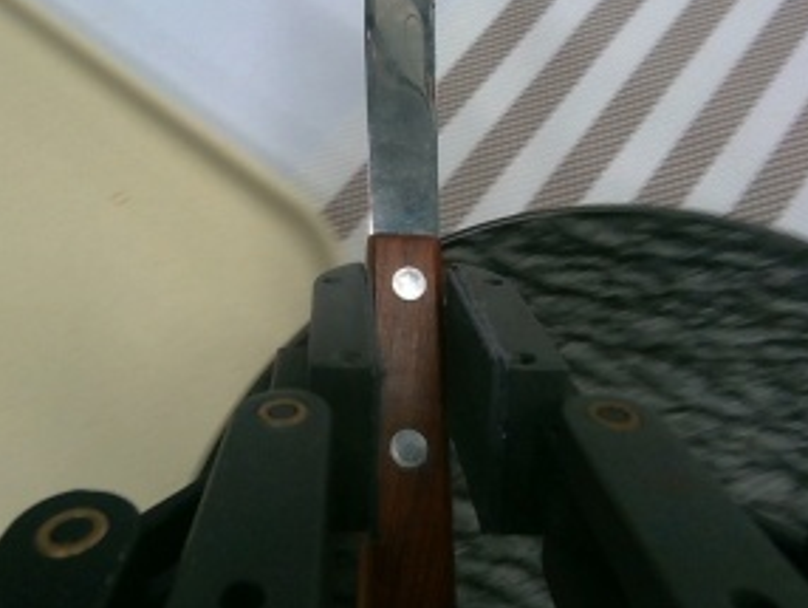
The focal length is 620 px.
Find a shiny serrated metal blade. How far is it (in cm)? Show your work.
Pixel: (402, 117)
Edge pixels: (369, 88), (434, 87)
Apparent span = sqrt((434 - 369)^2 + (88 - 87)^2) = 65 px
Real span ≈ 1.2 cm
Depth = focal length * real span / apparent span = 620 * 1.2 / 65 = 11.4 cm
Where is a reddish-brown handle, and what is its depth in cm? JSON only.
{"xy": [405, 589], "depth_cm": 8.4}
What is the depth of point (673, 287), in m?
0.146
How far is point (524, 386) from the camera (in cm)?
7.4
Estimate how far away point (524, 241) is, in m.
0.149
